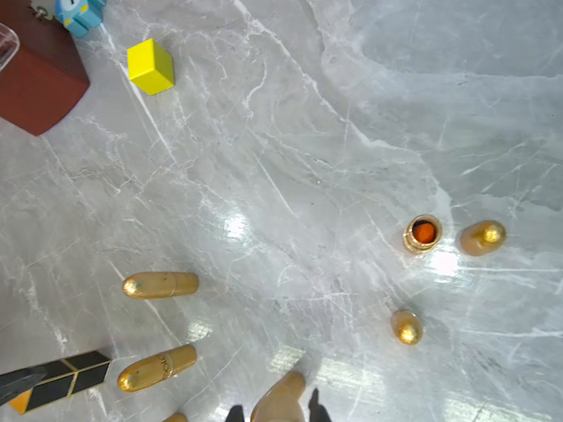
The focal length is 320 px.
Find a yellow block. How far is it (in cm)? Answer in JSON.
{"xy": [150, 61], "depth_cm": 28.7}
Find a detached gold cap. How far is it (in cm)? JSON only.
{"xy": [166, 364], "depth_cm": 24.0}
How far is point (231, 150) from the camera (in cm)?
28.5
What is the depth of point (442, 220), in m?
0.223
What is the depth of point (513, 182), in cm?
21.1
